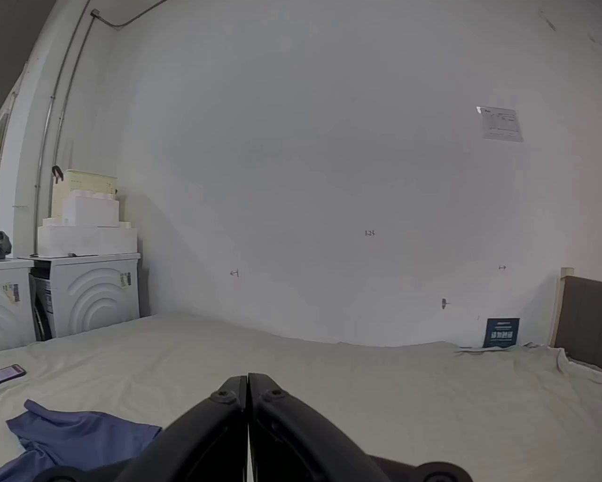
Query: depth of the point at (412, 87)
Result: 1.073m
Query: How far from the camera would you say the point at (347, 56) is?
Result: 1.154m
Query: Now find how far the point at (347, 56) is from the point at (301, 332).
Result: 1.374m
Query: What depth does the camera see the point at (140, 338) at?
Result: 0.883m
Query: Between the point at (141, 76) and the point at (392, 351), which is at greater depth?
Result: the point at (141, 76)
